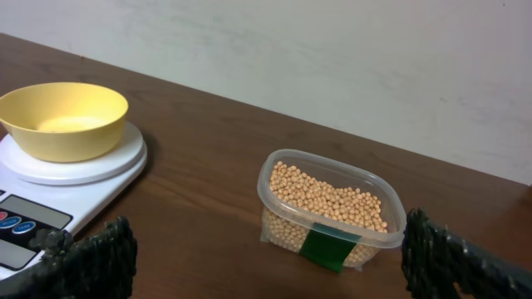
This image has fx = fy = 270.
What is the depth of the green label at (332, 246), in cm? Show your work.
True size ≈ 4.6 cm
Opposite edges: (307, 234), (348, 254)
Size in pixels = √((348 − 307)² + (254 − 234)²) = 46 px
Depth = focal length × true size / size in pixels = 270 × 4.6 / 46 = 27.0 cm
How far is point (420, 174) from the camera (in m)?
0.51
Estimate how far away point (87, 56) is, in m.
0.62
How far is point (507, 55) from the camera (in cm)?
48.6
